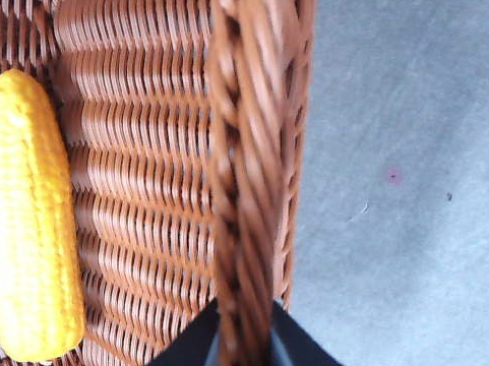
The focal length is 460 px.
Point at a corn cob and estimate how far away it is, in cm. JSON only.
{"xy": [25, 218], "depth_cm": 21.2}
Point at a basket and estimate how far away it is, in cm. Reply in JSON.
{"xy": [171, 151], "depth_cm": 18.9}
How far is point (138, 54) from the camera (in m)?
0.193
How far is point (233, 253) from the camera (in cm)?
10.8
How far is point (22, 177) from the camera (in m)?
0.210
